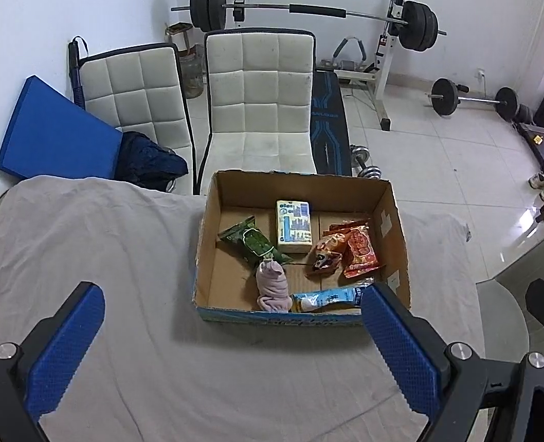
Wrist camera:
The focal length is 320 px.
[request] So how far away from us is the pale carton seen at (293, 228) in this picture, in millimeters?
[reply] 580 mm
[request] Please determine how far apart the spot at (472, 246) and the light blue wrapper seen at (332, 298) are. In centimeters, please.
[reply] 137 cm
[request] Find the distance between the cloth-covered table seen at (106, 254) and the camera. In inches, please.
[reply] 22 in
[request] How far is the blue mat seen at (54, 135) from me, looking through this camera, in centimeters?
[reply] 74 cm
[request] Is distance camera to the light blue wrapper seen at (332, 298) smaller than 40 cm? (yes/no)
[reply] no
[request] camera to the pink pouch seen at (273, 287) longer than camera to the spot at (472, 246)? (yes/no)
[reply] no
